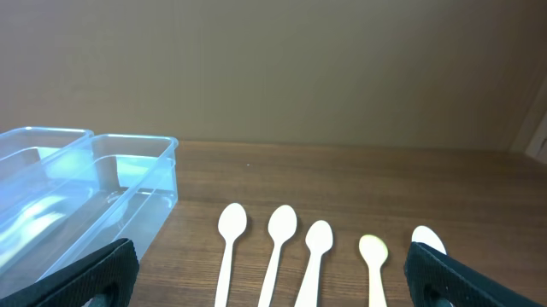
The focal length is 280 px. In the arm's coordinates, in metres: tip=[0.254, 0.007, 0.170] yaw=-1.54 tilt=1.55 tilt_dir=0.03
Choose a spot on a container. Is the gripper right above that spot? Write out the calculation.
Container: at (52, 237)
Spot straight below the gripper: below the picture
Error right in the picture ≈ -0.276 m
Error up in the picture ≈ 0.199 m
Picture right, in the arm's axes = (cos(yaw), sin(yaw)) = (cos(-1.54), sin(-1.54)) = (0.031, -1.000)
Picture up, in the arm's axes = (-sin(yaw), cos(yaw)) = (1.000, 0.031)
Move = error right × picture right + error up × picture up = -0.276 × (0.031, -1.000) + 0.199 × (1.000, 0.031) = (0.190, 0.282) m
Goal = tip + move = (0.254, 0.007) + (0.190, 0.282) = (0.444, 0.289) m
Length of the move = √(0.190² + 0.282²) = 0.340 m
Lined up (within 0.02 m)? 0.340 ≥ 0.02, so no
